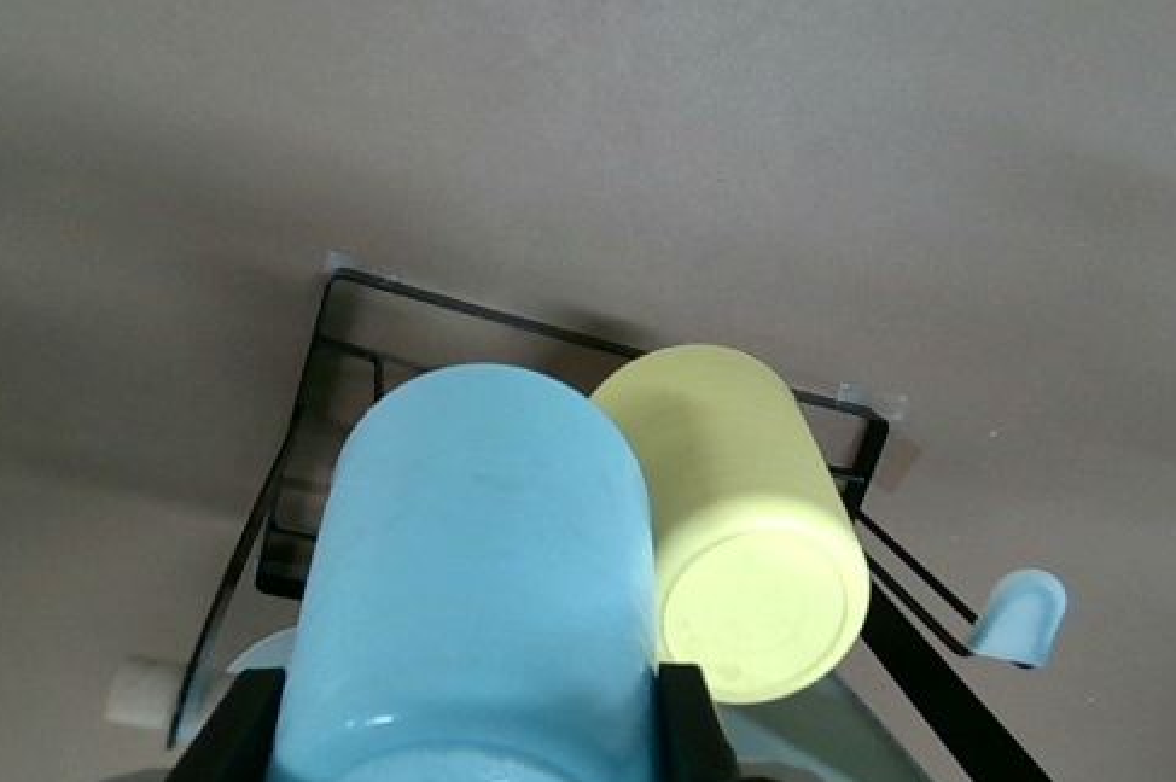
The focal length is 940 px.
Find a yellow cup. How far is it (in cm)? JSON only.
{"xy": [761, 565], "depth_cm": 22.1}
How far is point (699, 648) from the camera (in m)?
0.227
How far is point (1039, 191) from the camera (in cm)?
36.8
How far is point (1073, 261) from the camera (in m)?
0.378
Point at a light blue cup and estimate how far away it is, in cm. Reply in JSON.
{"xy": [462, 771], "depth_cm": 11.8}
